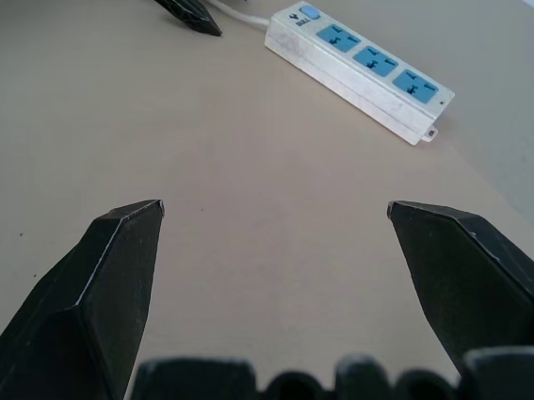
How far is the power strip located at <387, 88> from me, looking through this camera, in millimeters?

It's about 322 millimeters away.

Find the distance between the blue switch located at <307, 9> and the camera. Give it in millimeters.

The camera is 372 millimeters from the blue switch located at <307, 9>.

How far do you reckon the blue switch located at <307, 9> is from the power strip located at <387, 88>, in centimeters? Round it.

About 12 centimeters apart.

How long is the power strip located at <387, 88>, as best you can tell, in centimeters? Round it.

Maybe 17 centimeters.

